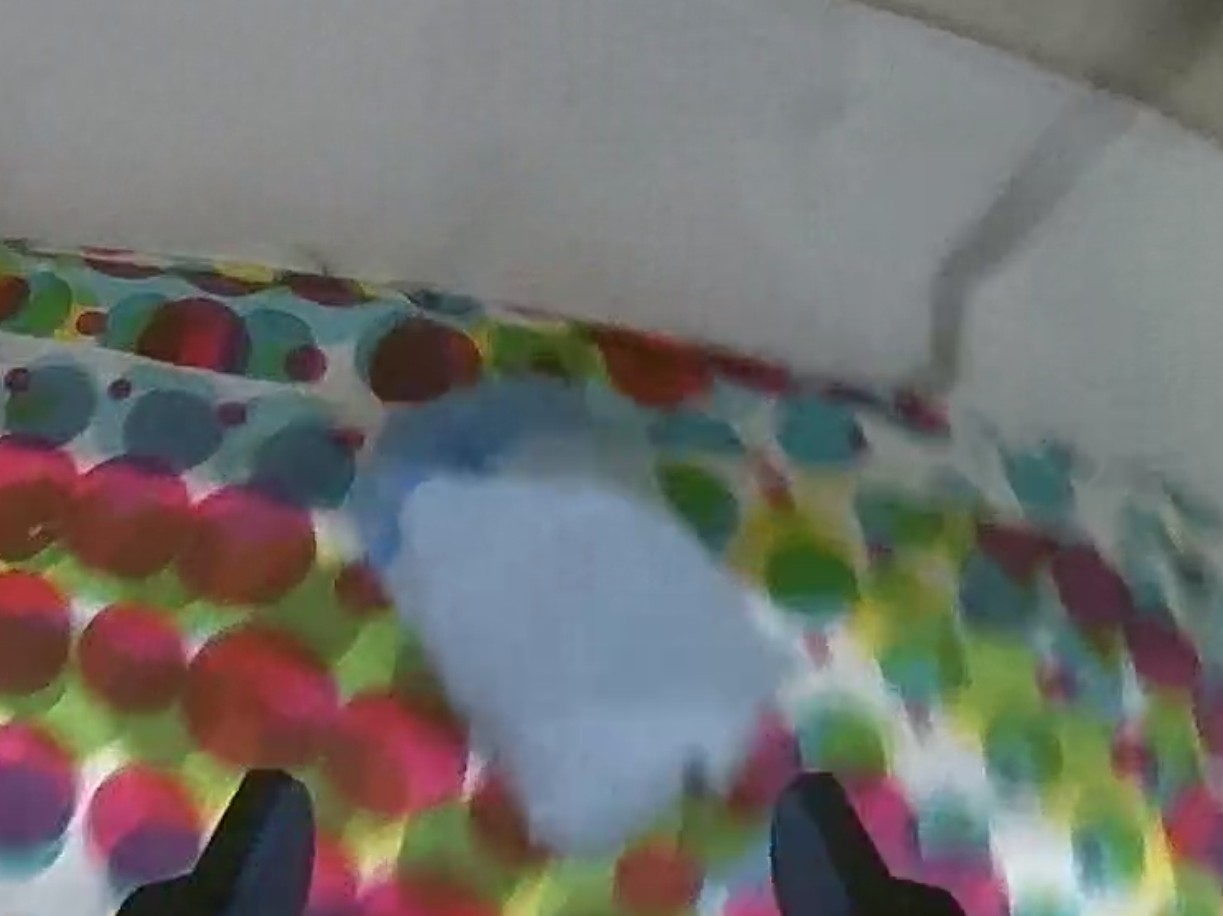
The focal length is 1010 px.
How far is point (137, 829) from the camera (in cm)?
18.5
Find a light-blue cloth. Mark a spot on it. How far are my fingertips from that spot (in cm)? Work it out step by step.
Where the fingertips would meet: at (537, 783), depth ≈ 13.1 cm
Light-blue cloth: at (605, 663), depth ≈ 17.5 cm
Forward = object depth - fingertip depth = 17.5 - 13.1 = 4.4 cm
Right of the fingertips ≈ 1.2 cm
Down from the fingertips ≈ -1.0 cm
Distance = √(forward² + right² + down²) = √(4.4² + 1.2² + (-1.0)²) = 4.7 cm
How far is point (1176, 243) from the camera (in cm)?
20.3
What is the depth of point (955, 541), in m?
0.249
